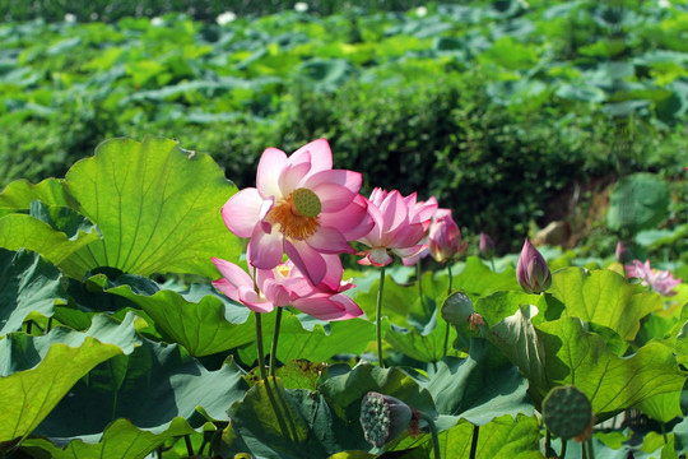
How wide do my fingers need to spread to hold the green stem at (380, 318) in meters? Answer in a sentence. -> Measured across, the green stem at (380, 318) comes to 0.01 m.
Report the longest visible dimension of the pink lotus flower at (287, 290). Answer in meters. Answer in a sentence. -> Based on the photo, the length of the pink lotus flower at (287, 290) is estimated at 0.23 m.
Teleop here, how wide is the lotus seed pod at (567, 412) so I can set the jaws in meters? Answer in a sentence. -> The physical width of the lotus seed pod at (567, 412) comes out to 0.07 m.
